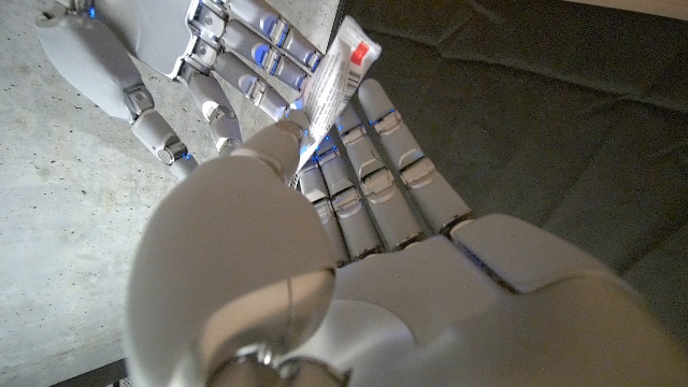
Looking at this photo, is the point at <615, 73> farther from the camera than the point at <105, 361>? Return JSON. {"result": false}
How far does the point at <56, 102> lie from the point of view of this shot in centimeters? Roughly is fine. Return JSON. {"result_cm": 51}
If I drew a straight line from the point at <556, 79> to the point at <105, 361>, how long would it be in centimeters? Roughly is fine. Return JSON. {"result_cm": 165}
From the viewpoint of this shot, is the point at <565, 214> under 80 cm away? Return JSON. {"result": true}
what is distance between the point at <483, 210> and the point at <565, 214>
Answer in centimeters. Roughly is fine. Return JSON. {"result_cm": 11}
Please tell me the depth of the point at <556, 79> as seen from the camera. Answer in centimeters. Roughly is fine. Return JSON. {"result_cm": 35}
